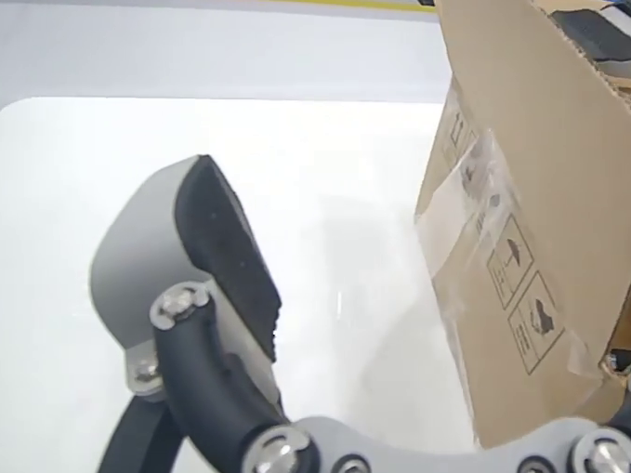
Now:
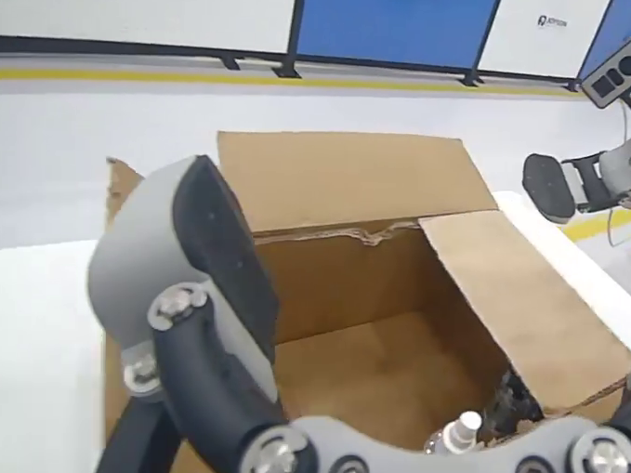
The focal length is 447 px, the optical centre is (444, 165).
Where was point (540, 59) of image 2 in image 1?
out of view
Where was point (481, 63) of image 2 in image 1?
out of view
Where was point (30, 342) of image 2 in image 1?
[240, 180]
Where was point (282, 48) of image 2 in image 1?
out of view
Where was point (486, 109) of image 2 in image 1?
out of view
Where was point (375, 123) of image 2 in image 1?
hidden
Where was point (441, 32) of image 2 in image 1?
out of view
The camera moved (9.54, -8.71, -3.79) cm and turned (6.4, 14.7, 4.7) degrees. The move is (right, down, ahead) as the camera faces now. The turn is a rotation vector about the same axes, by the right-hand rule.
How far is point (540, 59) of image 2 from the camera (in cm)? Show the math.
Same point in image 1: out of view, so can't triangulate
Depth ≈ 391.9 cm
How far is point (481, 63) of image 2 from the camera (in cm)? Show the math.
Same point in image 1: out of view, so can't triangulate
Depth ≈ 354.2 cm
